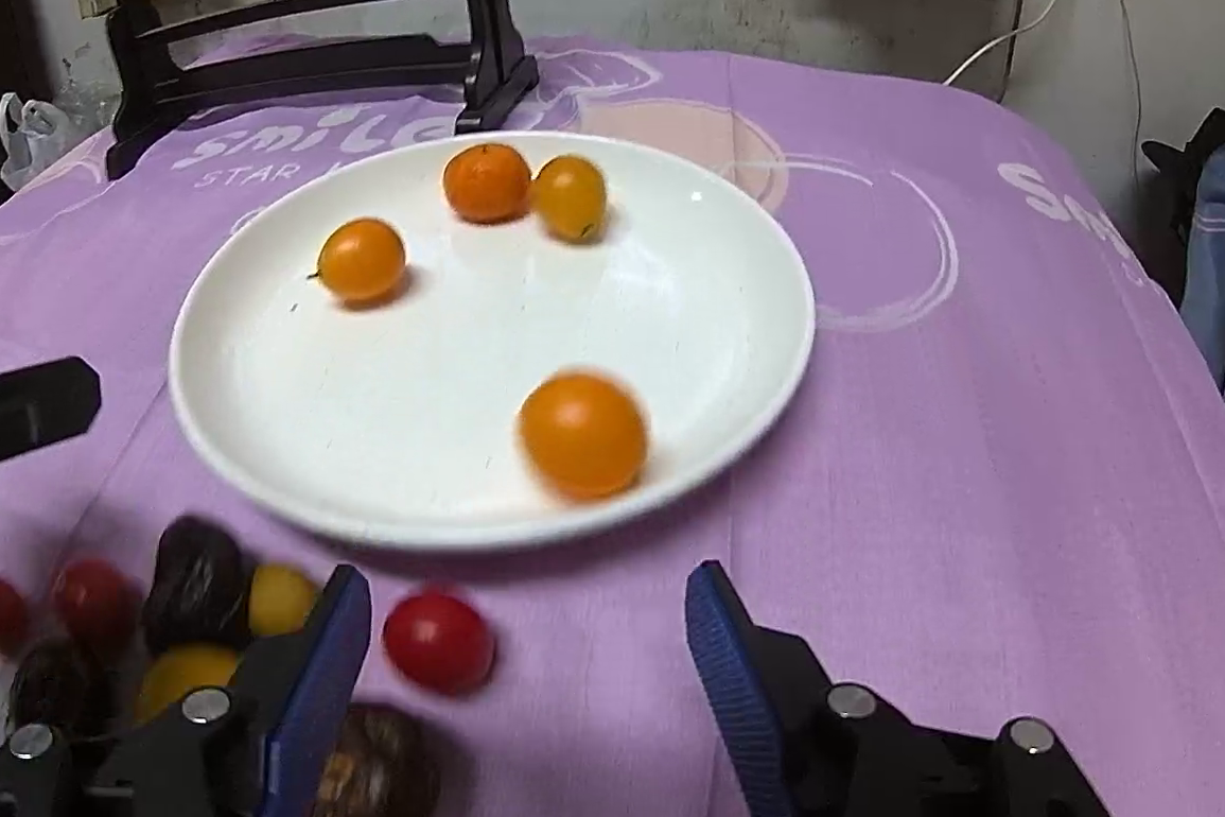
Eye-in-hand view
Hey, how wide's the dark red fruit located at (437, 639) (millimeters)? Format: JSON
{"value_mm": 30}

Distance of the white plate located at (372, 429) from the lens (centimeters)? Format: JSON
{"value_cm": 23}

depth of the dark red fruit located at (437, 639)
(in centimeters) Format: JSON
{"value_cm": 16}

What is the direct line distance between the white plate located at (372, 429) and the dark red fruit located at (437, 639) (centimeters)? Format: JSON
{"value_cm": 10}

